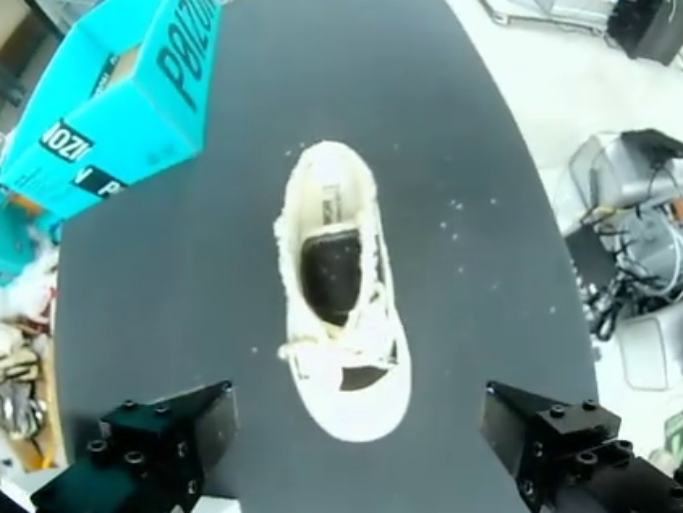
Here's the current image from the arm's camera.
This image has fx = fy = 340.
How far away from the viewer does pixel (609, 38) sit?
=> 1.257 m.
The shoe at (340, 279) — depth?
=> 0.252 m.
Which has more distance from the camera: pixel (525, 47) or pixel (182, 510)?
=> Pixel (525, 47).
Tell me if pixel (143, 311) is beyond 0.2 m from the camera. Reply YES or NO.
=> YES.
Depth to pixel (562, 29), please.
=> 1.318 m.
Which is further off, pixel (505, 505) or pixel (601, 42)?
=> Pixel (601, 42).
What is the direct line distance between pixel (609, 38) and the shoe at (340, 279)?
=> 2.325 m.
